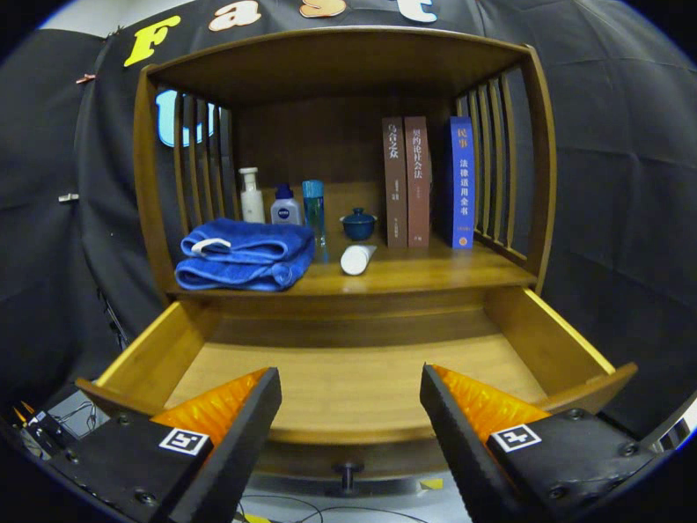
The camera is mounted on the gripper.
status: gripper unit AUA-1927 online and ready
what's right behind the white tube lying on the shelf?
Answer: a small dark blue lidded pot
Distance of the drawer seen at column 354, row 386 from the lens, in millimetres?
Answer: ~330 mm
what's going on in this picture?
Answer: a two-fingered gripper with orange pads is in front of a wooden cabinet with an empty pulled-out drawer, and the shelf above holds books, bottles, a small lidded pot and folded blue cloth.
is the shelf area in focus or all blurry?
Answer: mostly in focus
So how far is the open wooden cabinet seen at column 345, row 61 from the drawer seen at column 354, row 386, in millimetres?
Answer: ~556 mm
Roughly how far is point column 546, row 235 from the blue book seen at column 460, row 182 in the actual scene, in millimetres?
Answer: ~200 mm
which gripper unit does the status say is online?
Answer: it says unit AUA-1927 is online.
